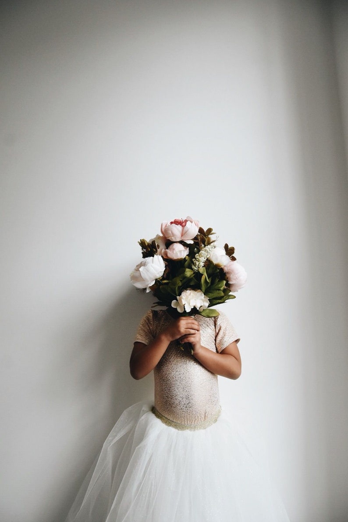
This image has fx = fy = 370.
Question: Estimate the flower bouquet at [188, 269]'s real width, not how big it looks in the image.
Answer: 267 mm

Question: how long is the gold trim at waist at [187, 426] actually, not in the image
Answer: 171 mm

